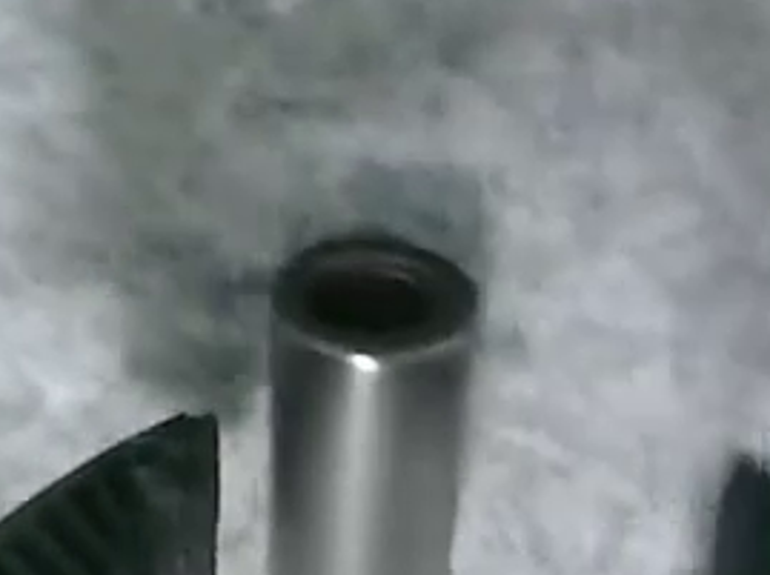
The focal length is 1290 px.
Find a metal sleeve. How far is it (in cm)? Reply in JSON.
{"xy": [367, 424], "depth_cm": 10.8}
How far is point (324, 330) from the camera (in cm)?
10.7
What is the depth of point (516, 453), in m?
0.130
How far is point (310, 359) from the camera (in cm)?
10.6
